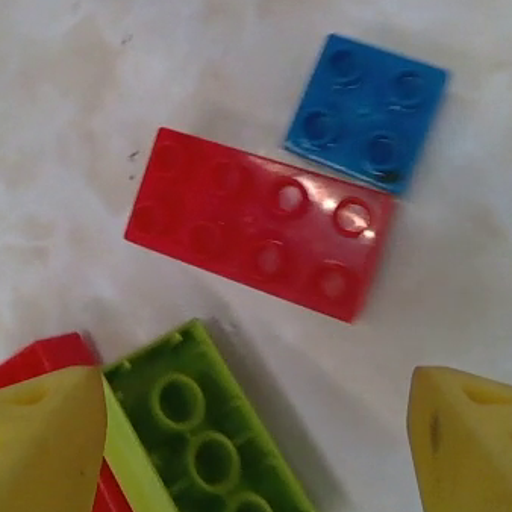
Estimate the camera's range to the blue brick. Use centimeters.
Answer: Depth: 14.3 cm.
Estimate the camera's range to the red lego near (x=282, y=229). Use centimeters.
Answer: Depth: 14.5 cm.
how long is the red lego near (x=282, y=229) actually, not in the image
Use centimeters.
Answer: It's about 6.4 cm long.
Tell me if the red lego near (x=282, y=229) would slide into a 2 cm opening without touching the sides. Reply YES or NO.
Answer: NO
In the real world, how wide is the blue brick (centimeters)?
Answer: Around 3.1 cm, I'd say.
